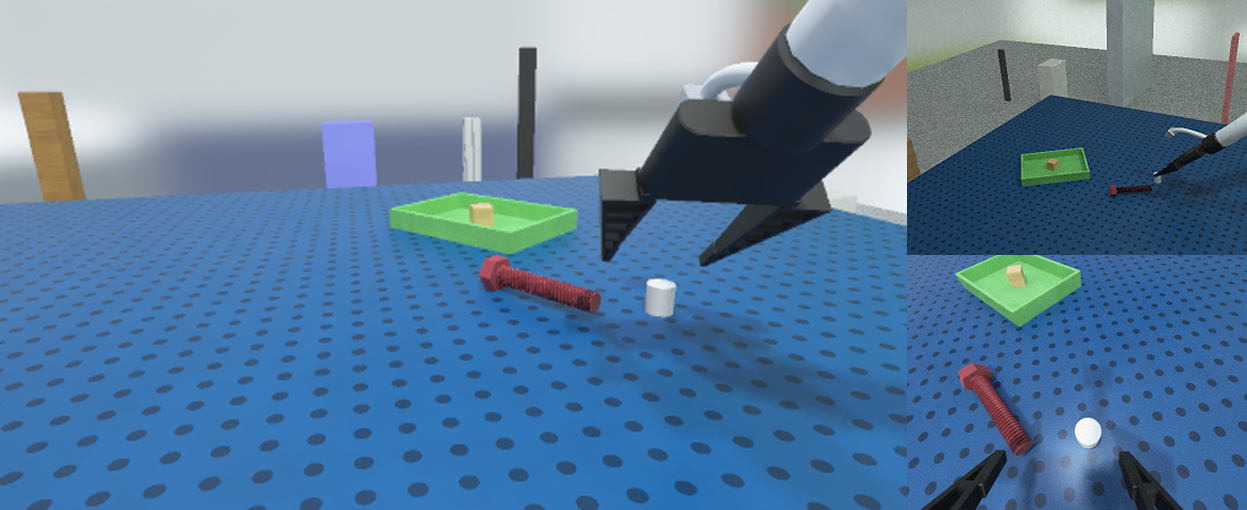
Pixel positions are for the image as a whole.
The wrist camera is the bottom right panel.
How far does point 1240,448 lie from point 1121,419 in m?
0.114

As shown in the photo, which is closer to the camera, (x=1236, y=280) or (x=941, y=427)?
(x=941, y=427)

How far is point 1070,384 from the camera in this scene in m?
0.195

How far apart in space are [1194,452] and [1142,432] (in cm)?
4.9

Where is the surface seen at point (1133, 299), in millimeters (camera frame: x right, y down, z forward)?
(105, -154, 277)

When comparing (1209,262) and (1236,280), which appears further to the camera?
(1209,262)

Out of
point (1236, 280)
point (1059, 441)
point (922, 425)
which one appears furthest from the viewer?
point (1236, 280)

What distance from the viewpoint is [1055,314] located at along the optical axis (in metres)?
0.271

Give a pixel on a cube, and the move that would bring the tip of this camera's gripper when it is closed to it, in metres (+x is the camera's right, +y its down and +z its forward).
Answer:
(1016, 276), offset (-0.114, -0.267, 0.205)

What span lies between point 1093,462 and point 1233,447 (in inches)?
5.42

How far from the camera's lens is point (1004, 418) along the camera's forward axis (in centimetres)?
15.3

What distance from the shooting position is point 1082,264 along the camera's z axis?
14.31 inches

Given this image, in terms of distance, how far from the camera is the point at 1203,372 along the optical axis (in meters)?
0.190

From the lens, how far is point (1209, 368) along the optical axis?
0.632 ft

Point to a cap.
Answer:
(1088, 432)

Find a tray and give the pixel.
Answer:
[1035, 283]

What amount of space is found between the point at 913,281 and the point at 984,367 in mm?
428

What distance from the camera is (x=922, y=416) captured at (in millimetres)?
187

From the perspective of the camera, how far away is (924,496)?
0.471 feet

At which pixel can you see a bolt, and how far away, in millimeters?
[995, 407], 160 millimeters

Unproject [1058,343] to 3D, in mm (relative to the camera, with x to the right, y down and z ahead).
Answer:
(-30, -62, 234)
